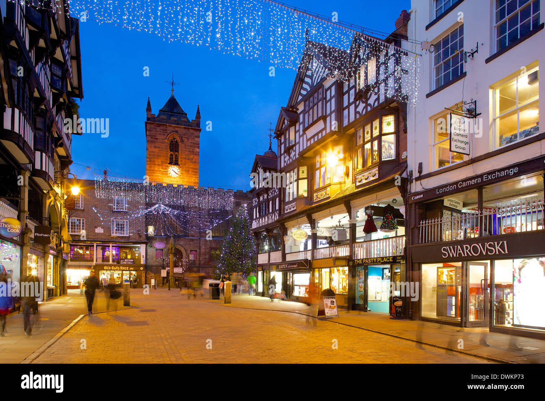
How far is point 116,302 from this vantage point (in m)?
21.0

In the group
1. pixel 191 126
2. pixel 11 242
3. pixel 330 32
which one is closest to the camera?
pixel 330 32

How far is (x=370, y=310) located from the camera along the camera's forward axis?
20922 millimetres

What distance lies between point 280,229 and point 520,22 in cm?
2165

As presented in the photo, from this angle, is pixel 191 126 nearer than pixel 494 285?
No

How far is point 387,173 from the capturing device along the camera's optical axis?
1922 cm

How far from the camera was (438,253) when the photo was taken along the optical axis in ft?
51.9

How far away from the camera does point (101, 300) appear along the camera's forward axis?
93.3 feet

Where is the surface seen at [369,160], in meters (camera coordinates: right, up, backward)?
(4.61, 1.89, -20.67)

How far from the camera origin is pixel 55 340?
1102 cm

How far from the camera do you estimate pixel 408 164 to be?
18172 mm

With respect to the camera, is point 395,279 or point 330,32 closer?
point 330,32

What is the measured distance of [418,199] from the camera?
56.6ft

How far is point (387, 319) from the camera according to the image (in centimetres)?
1711

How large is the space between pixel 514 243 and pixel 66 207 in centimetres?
2876

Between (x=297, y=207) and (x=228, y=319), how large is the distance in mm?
12952

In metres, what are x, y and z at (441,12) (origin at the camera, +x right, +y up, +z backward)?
(6.68, 7.44, -17.14)

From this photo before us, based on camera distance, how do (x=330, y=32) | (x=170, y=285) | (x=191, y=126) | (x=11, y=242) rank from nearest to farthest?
1. (x=330, y=32)
2. (x=11, y=242)
3. (x=170, y=285)
4. (x=191, y=126)

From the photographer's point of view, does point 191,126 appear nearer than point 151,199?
No

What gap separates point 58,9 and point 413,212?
17845 millimetres

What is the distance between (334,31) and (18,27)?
1234cm

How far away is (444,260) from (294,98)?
18.4 meters

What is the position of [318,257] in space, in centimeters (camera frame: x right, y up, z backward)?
(276, -342, -2603)
